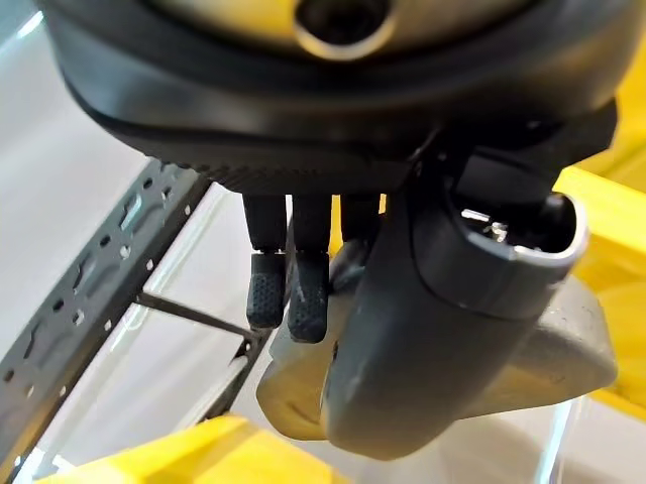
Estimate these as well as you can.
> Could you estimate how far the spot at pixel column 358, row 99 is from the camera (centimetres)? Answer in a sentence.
It's 5.2 centimetres away.
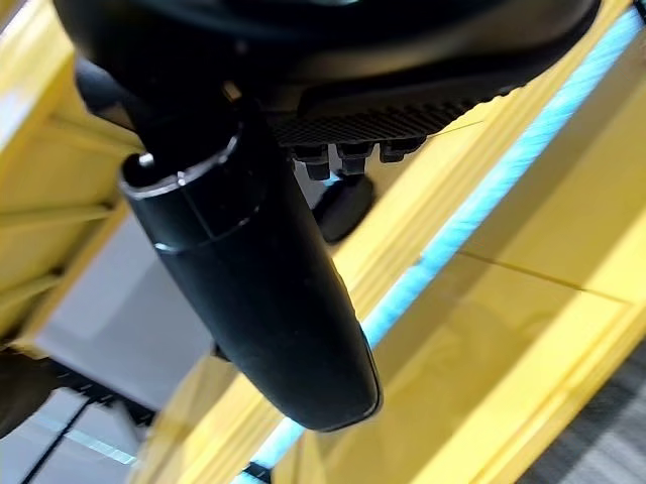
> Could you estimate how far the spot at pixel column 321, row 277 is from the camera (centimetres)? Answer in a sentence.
It's 6.5 centimetres away.
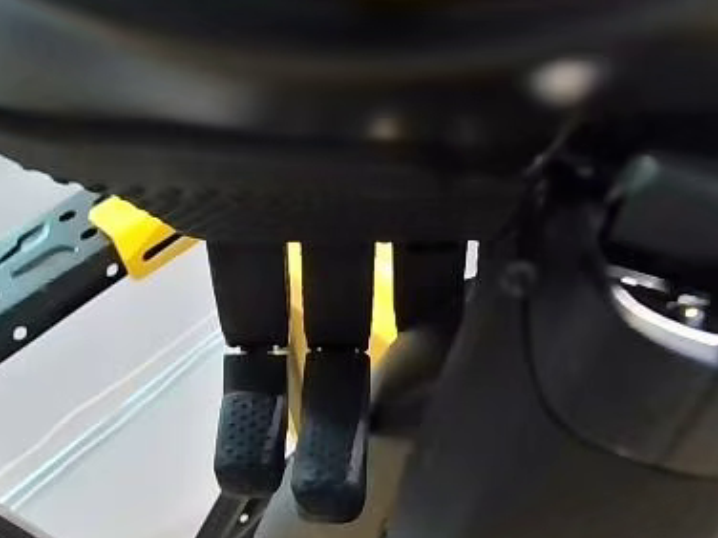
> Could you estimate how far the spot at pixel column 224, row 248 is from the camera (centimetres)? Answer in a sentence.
It's 11.3 centimetres away.
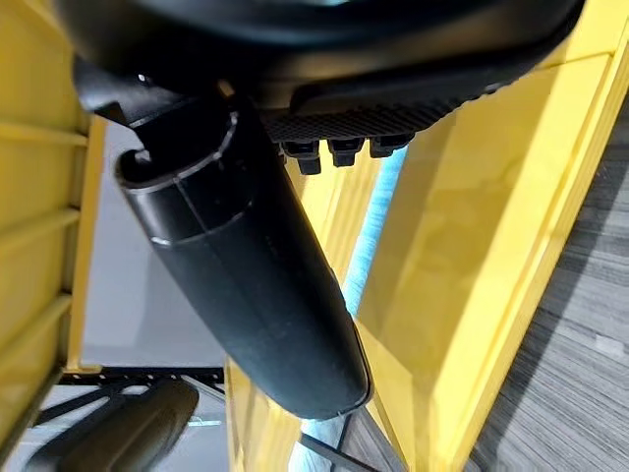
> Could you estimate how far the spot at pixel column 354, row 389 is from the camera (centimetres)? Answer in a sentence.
It's 9.0 centimetres away.
